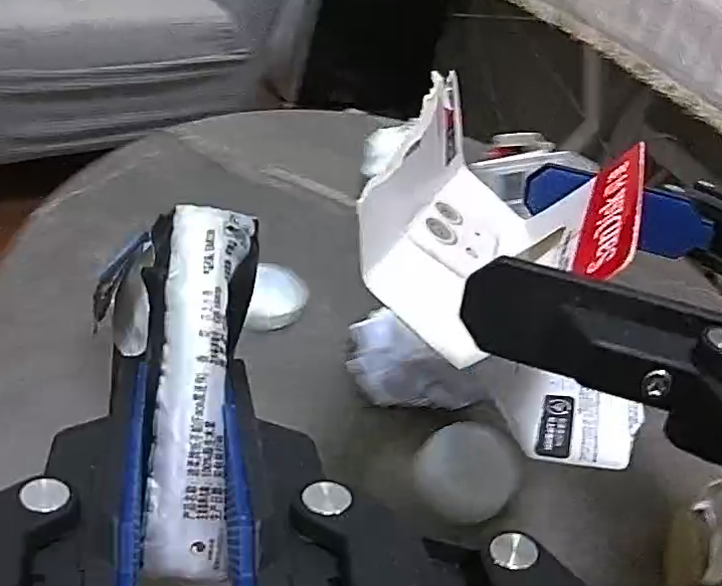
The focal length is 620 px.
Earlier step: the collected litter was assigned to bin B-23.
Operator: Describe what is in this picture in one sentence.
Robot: Two black and blue robot grippers work over a cluttered grey table, one holding a narrow white packet with black print and the other an opened, torn SanDisk package.
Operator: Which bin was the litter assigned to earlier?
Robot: Bin B-23
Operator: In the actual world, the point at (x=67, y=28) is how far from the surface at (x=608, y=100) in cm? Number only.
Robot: 107.8
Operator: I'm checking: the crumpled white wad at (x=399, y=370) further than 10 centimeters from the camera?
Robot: Yes.
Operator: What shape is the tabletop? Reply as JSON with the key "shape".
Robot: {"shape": "round"}
